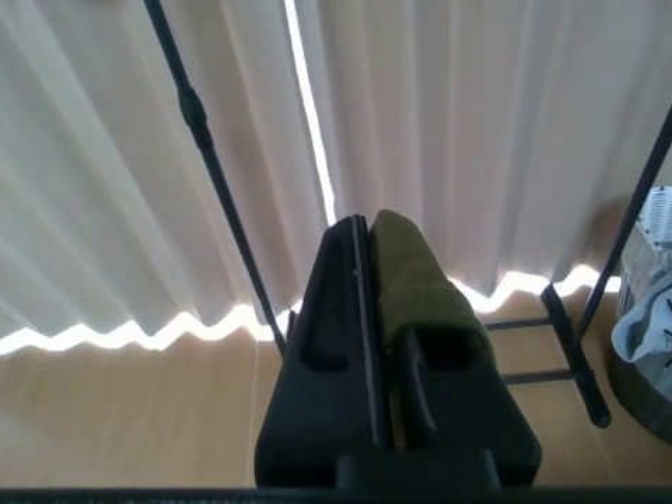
(1) pixel (660, 357) further than 180 centimeters from cam
Solution: no
(2) Going by depth from the camera, is pixel (97, 361) the nearer one relative to pixel (276, 234)?
Solution: no
(3) What's the camera's distance to pixel (538, 319) (centimeters)? Tell me briefly.
Solution: Along the camera's viewing axis, pixel (538, 319) is 125.4 centimeters out.
(4) Checking: how far is pixel (276, 234) from pixel (241, 189) (centimeters)? Tell me briefly.
Solution: Measured in 3D, the distance from pixel (276, 234) to pixel (241, 189) is 18.5 centimeters.
